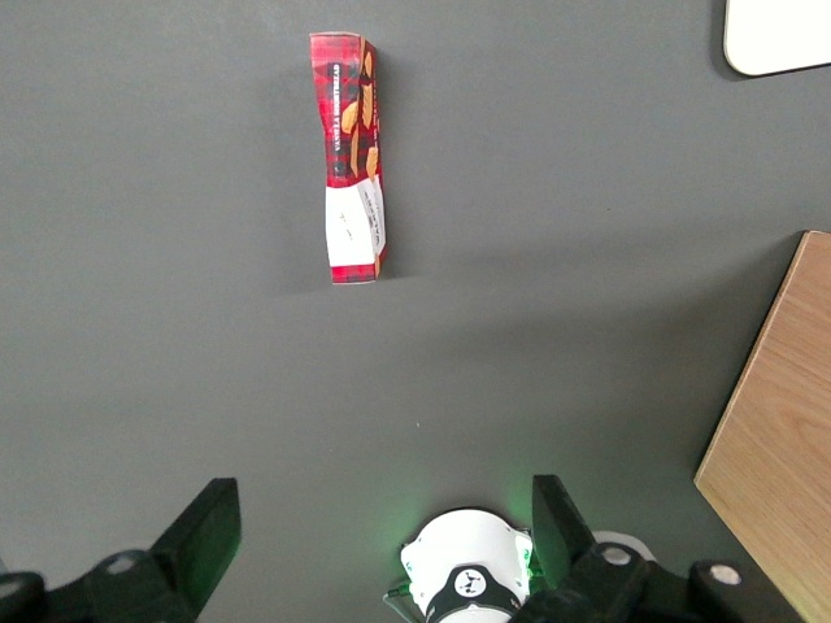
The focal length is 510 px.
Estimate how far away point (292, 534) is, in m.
0.713
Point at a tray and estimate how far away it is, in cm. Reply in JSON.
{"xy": [779, 33], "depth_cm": 48.0}
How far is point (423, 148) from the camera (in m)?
0.521
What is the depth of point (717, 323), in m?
0.598
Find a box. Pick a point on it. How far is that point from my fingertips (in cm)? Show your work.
Where the fingertips would meet: pixel (381, 479), depth: about 16.3 cm
Box: pixel (349, 156), depth: about 42.3 cm
Forward = object depth - fingertip depth = 42.3 - 16.3 = 26.0 cm
Right of the fingertips: about -4.6 cm
Down from the fingertips: about -18.8 cm
Distance = sqrt(forward^2 + right^2 + down^2) = sqrt(26.0^2 + (-4.6)^2 + (-18.8)^2) = 32.4 cm
